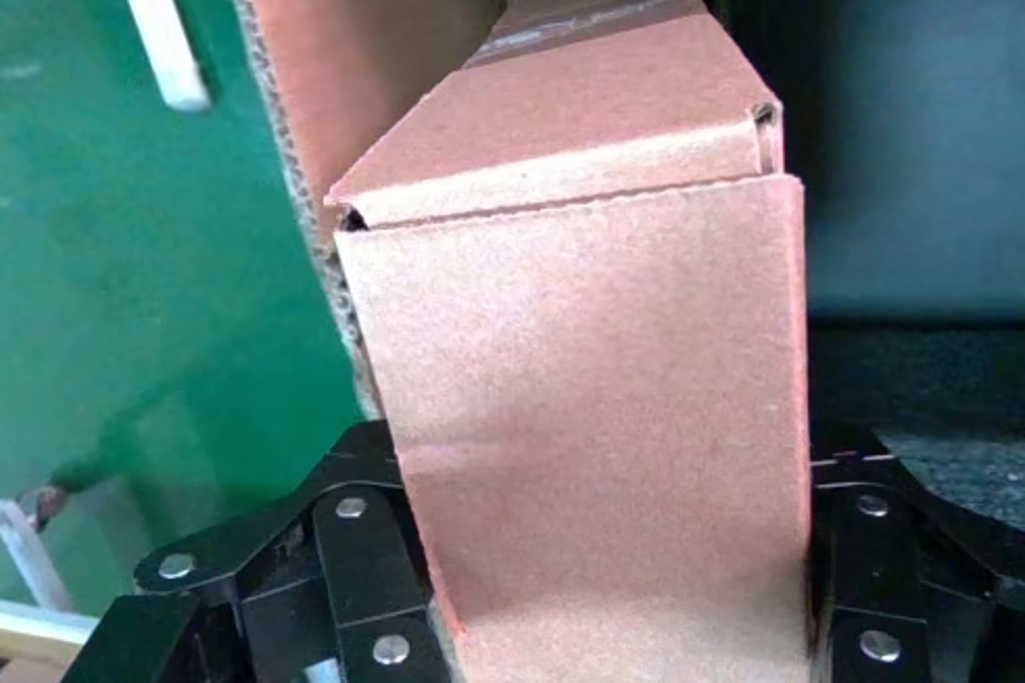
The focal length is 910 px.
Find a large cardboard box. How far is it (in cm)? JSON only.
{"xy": [570, 207], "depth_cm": 10.3}
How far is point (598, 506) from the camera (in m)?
0.122
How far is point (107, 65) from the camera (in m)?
1.049
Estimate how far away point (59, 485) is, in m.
1.563
